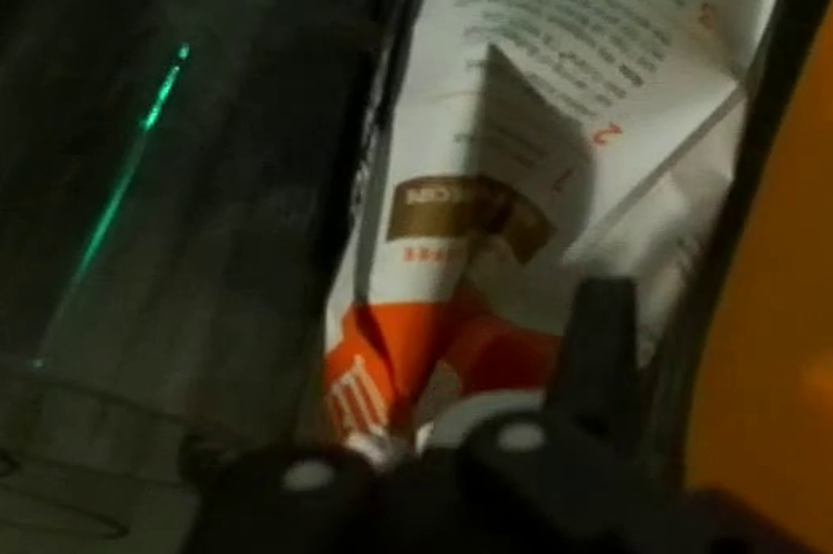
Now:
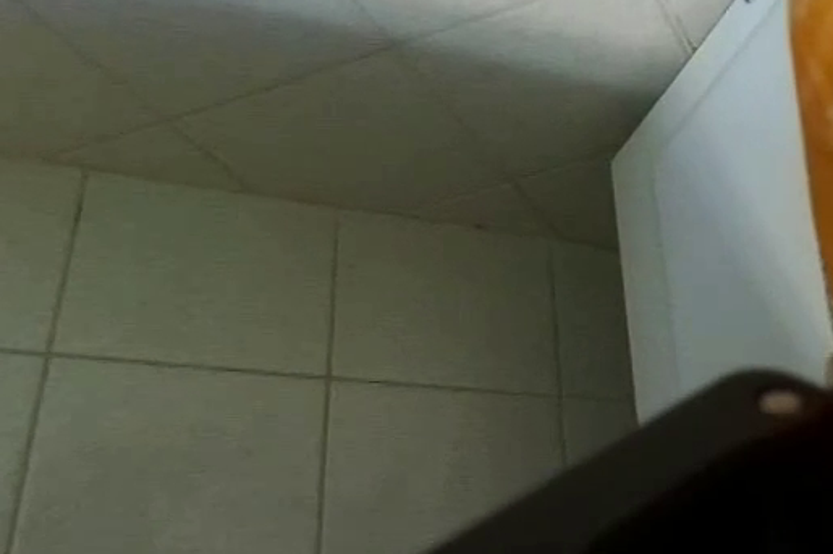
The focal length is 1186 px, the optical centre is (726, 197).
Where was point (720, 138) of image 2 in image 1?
out of view
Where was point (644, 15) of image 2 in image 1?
out of view
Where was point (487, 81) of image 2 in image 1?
out of view
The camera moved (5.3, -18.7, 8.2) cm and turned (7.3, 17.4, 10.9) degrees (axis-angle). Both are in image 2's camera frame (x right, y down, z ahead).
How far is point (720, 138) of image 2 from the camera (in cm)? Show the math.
Same point in image 1: out of view, so can't triangulate
Depth: about 45.9 cm
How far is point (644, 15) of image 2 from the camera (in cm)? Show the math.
Same point in image 1: out of view, so can't triangulate
Depth: about 49.3 cm
